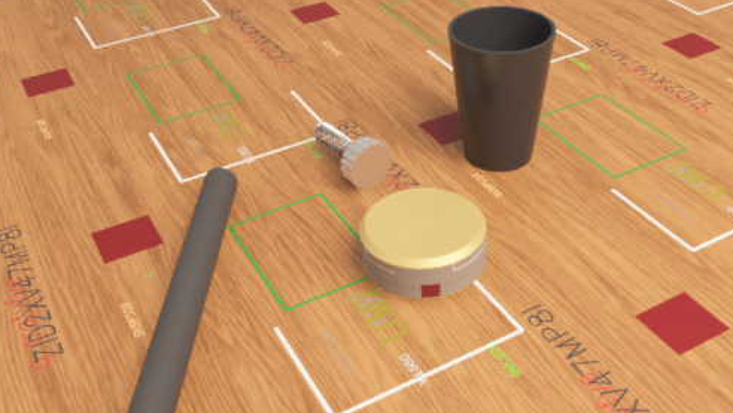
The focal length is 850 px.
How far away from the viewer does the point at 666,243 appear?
1.906ft

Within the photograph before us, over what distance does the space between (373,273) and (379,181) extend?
120 mm

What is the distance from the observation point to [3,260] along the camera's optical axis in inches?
24.44

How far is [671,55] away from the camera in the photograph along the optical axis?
79.7cm

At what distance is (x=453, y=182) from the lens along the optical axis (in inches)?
25.87

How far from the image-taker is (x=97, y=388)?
516 mm

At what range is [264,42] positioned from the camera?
87.2cm

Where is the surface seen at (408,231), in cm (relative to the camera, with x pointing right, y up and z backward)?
(2.8, -1.7, -55.7)

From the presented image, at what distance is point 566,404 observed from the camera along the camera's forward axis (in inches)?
18.74

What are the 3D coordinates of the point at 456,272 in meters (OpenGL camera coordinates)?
(0.058, -0.042, -0.541)

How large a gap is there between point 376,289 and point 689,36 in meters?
0.464

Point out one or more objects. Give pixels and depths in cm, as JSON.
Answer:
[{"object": "bolt", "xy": [358, 155], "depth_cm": 63.5}, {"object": "cup", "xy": [499, 82], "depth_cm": 60.6}, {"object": "can", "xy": [423, 243], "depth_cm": 54.6}]

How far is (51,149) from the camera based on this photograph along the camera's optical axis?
735 millimetres
